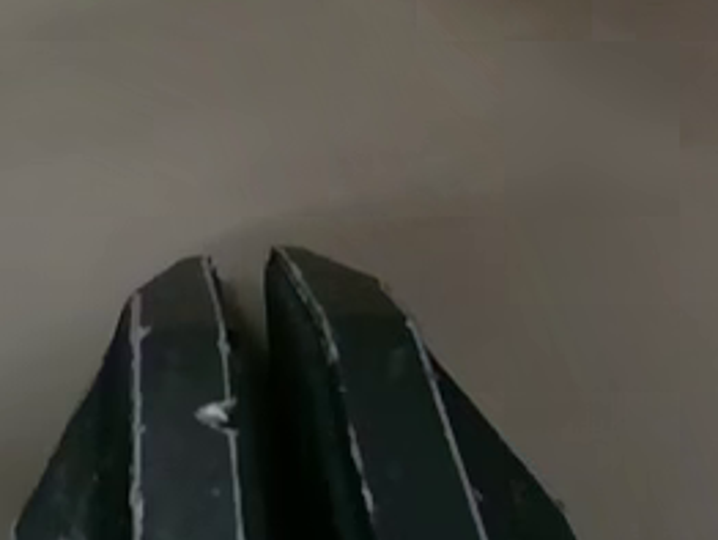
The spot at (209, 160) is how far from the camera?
approximately 10.5 cm
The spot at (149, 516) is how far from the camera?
approximately 6.4 cm
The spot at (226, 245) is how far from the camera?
approximately 9.9 cm
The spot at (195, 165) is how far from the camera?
approximately 10.4 cm
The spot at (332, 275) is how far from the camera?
approximately 8.5 cm
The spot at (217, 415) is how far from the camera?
approximately 7.1 cm
